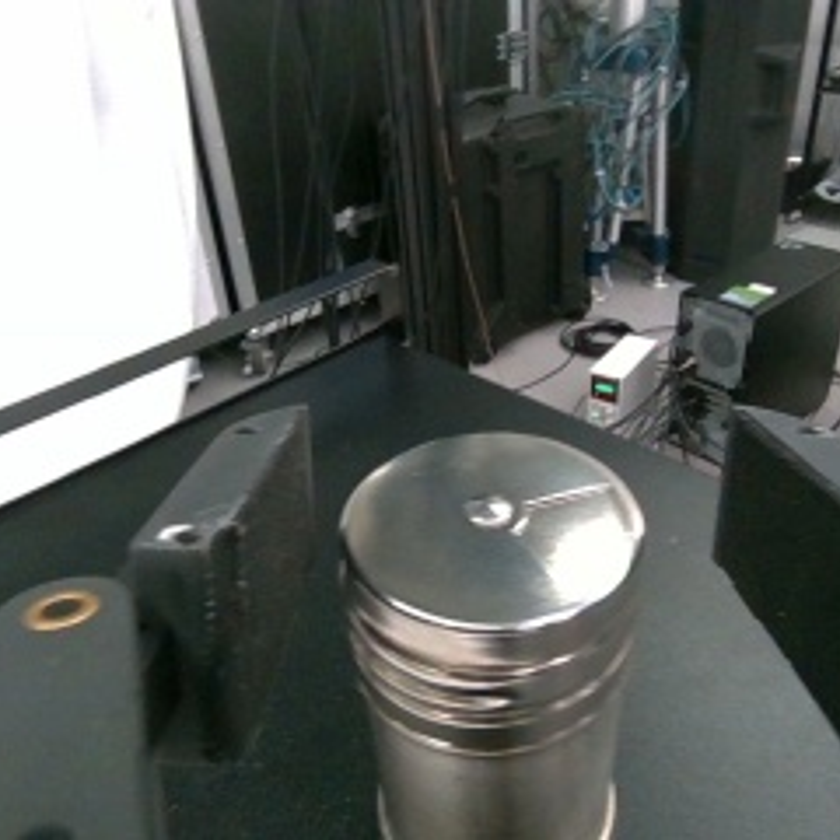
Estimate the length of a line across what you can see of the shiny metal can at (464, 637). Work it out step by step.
Physical span ≈ 3.6 cm
Edge pixels: (351, 637), (631, 637)
Span in the image = 631 - 351 = 280 px
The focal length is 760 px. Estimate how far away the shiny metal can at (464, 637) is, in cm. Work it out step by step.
Distance from the camera = focal length × physical span / span in the image = 760 × 3.6 / 280 = 9.8 cm
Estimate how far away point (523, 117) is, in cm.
179.5
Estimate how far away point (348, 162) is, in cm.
189.1
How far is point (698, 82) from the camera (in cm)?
208.9
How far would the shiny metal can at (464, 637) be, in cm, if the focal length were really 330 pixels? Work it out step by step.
Distance from the camera = focal length × physical span / span in the image = 330 × 3.6 / 280 = 4.2 cm
